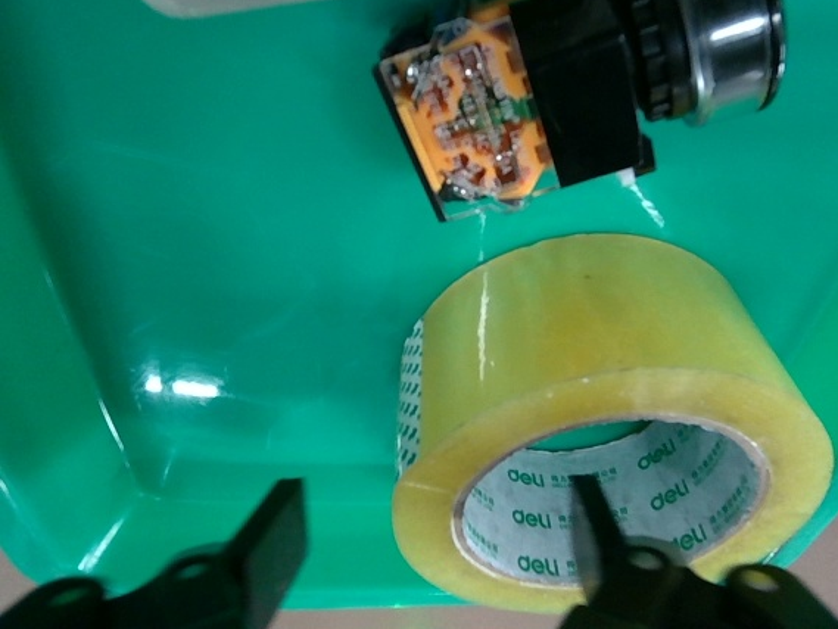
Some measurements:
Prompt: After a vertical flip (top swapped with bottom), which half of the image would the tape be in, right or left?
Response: Right.

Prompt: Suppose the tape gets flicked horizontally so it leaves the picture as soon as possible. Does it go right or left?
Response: Right.

